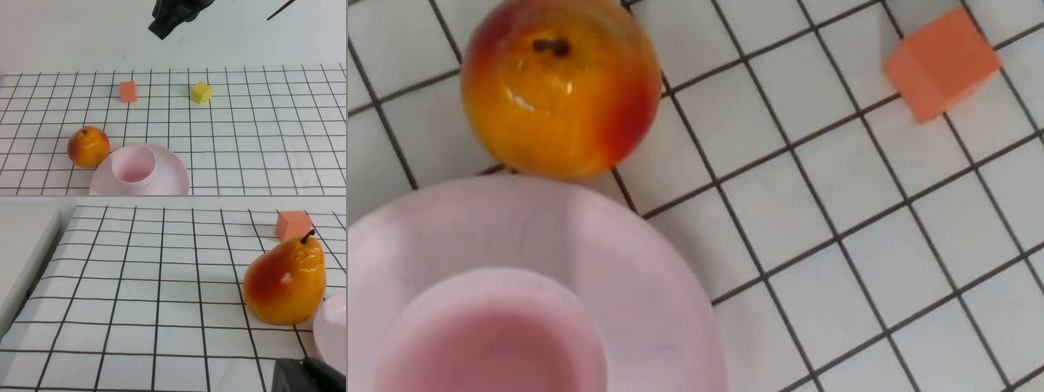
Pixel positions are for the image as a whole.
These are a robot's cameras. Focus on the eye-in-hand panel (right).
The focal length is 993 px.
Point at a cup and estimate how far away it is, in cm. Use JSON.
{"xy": [492, 383], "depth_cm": 41.2}
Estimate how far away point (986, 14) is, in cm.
53.7
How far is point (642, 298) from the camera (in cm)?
44.6
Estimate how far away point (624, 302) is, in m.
0.444
